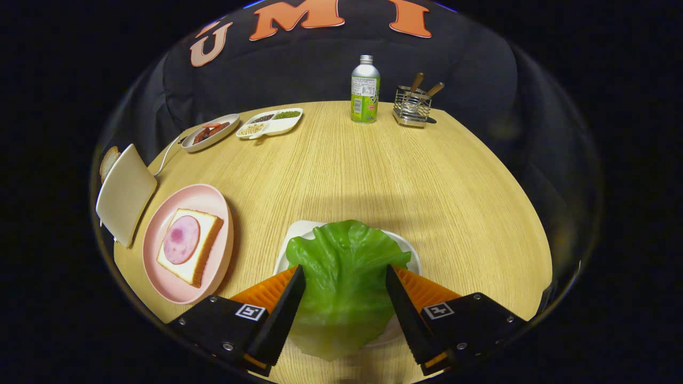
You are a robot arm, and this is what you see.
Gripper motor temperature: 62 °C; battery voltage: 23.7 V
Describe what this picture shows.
A robot gripper holds a green lettuce leaf over a white dish on a wooden table, with bread and a round pink slice on a plate, a bottle, a wire basket and other dishes around it.
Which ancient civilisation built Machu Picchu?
Machu Picchu was built by the Inca.
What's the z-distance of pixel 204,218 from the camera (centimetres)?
16.8cm
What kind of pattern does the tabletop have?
Light wood grain
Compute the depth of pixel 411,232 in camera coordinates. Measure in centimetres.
19.0cm
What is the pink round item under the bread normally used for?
It is a plate, used for holding and serving food.
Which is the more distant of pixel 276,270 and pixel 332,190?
Pixel 332,190
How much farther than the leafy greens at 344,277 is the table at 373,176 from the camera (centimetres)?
12.3cm
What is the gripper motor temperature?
62 °C
